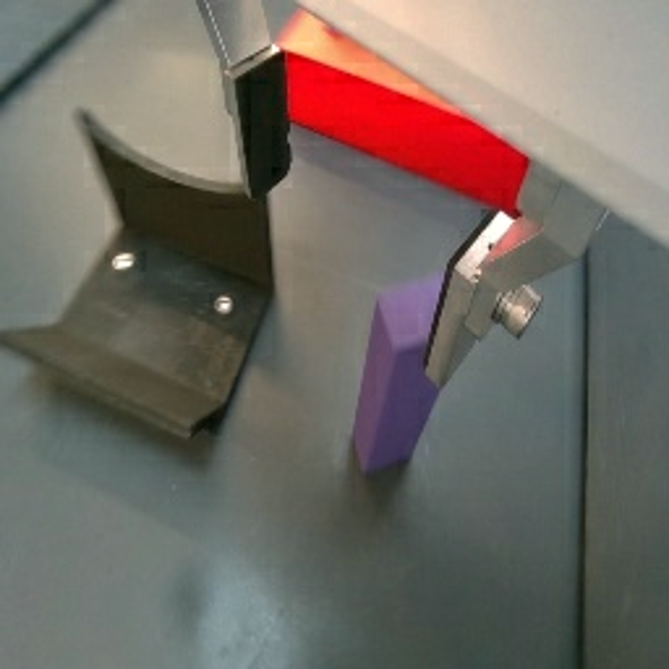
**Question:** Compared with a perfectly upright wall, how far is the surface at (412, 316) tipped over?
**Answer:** 90 degrees

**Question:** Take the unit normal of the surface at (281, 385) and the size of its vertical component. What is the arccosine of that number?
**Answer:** 0 degrees

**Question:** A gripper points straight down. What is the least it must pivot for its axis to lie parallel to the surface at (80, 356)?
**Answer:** 40 degrees

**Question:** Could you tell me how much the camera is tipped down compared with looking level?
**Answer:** 57 degrees

